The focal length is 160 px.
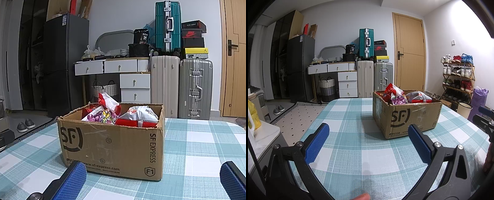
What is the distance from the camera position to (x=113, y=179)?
300 mm

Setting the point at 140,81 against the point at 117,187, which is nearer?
the point at 117,187

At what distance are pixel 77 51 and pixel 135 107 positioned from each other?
2.28m

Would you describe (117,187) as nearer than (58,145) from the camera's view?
Yes

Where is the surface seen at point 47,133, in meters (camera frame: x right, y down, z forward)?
(-0.293, 0.117, 0.564)

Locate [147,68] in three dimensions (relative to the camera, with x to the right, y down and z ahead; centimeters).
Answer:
(30.8, -41.2, 208.9)

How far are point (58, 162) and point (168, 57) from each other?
1854 mm

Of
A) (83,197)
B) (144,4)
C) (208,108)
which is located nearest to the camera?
(83,197)

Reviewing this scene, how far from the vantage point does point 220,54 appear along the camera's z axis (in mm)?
1996

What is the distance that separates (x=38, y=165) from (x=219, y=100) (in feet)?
7.88

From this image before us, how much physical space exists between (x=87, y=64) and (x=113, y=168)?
2.12 m

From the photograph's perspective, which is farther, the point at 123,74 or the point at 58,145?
the point at 123,74

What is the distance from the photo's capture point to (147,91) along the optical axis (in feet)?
6.89

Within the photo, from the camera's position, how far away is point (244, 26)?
5.795 ft

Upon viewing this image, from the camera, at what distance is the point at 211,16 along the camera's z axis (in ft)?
6.36

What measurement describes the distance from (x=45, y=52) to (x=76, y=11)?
850mm

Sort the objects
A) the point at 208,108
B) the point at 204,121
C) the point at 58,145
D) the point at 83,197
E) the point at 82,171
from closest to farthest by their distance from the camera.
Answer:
the point at 82,171, the point at 83,197, the point at 58,145, the point at 204,121, the point at 208,108

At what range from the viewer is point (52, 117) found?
260.3 cm

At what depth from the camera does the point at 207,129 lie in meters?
0.52

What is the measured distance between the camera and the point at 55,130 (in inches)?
23.36

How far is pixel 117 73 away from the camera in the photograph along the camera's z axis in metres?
2.23

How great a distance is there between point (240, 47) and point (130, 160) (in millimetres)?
2478

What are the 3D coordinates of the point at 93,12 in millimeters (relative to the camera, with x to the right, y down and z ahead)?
(-578, -1513, 2504)
